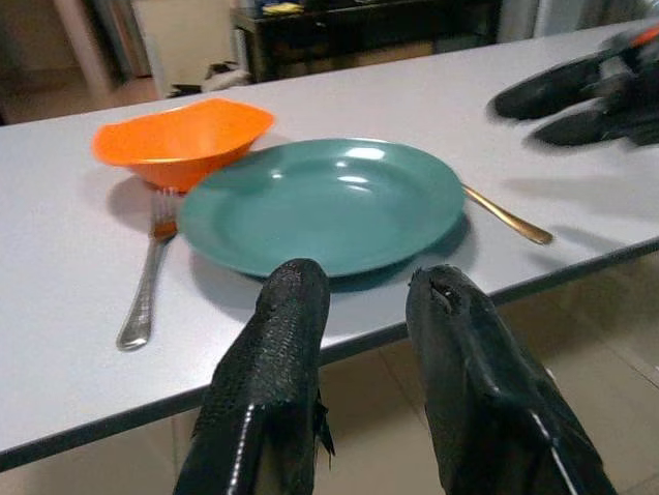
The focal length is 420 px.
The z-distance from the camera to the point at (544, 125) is 26.4 centimetres.
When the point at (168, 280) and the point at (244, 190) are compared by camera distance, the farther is the point at (244, 190).
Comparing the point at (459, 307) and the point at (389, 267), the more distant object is the point at (389, 267).
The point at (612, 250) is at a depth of 32.4 centimetres.
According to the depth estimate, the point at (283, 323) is 7.1 centimetres from the camera.
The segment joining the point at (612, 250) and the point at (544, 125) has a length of 13.0 centimetres.
